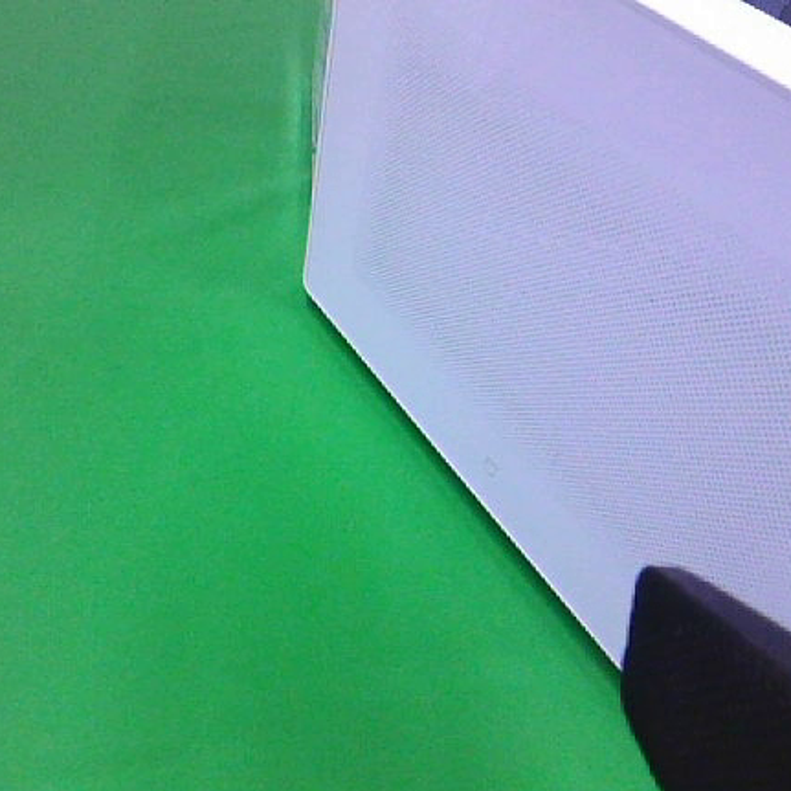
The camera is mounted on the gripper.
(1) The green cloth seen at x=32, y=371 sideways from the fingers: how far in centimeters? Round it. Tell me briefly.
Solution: Around 12cm left.
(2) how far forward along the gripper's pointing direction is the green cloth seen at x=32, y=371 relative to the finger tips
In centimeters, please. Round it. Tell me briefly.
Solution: Around 34cm forward.
